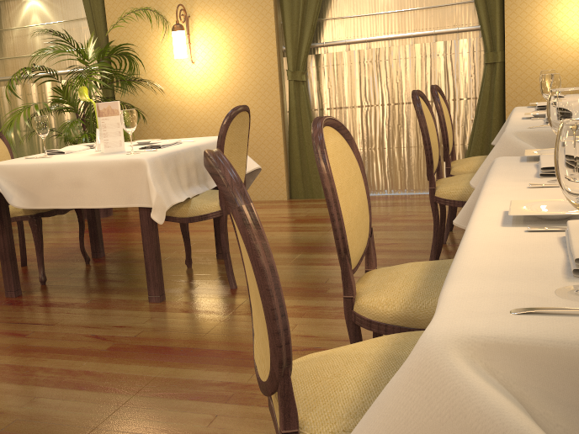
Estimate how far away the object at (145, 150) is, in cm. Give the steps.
Opposite edges: (131, 150), (156, 148)
Real size: about 13.4 cm
Size in the image = sqrt((156 - 131)^2 + (150 - 148)^2) = 25 px
Focal length: about 750 px
Distance = focal length * real size / size in the image = 750 * 13.4 / 25 = 402.0 cm
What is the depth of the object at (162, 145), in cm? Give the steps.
Opposite edges: (138, 146), (182, 143)
Real size: about 24.7 cm
Size in the image = sqrt((182 - 138)^2 + (146 - 143)^2) = 44 px
Distance = focal length * real size / size in the image = 750 * 24.7 / 44 = 421.0 cm
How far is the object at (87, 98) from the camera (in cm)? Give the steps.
Opposite edges: (79, 86), (100, 150)
Real size: about 39.0 cm
Size in the image = sqrt((100 - 79)^2 + (150 - 86)^2) = 67 px
Distance = focal length * real size / size in the image = 750 * 39.0 / 67 = 436.6 cm
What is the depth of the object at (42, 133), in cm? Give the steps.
Opposite edges: (43, 113), (43, 155)
Real size: about 23.8 cm
Size in the image = 155 - 113 = 42 px
Distance = focal length * real size / size in the image = 750 * 23.8 / 42 = 425.0 cm
